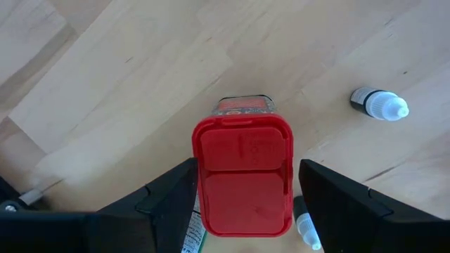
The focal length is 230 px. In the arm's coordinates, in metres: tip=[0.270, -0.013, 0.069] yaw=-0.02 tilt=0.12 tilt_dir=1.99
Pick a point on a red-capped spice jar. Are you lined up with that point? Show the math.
Red-capped spice jar: pixel (242, 176)
Where the gripper would land: (248, 168)
Error right in the picture ≈ -0.003 m
Error up in the picture ≈ -0.004 m
Picture right, in the arm's axes = (cos(yaw), sin(yaw)) = (cos(-0.02), sin(-0.02)) = (1.000, -0.020)
Picture up, in the arm's axes = (-sin(yaw), cos(yaw)) = (0.020, 1.000)
Move = error right · picture right + error up · picture up = -0.003 · (1.000, -0.020) + (-0.004) · (0.020, 1.000) = (-0.003, -0.004) m
Target = tip + move = (0.270, -0.013) + (-0.003, -0.004) = (0.267, -0.017) m
Length of the move = √((-0.003)² + (-0.004)²) = 0.005 m
Lined up (within 0.02 m)? 0.005 < 0.02, so yes
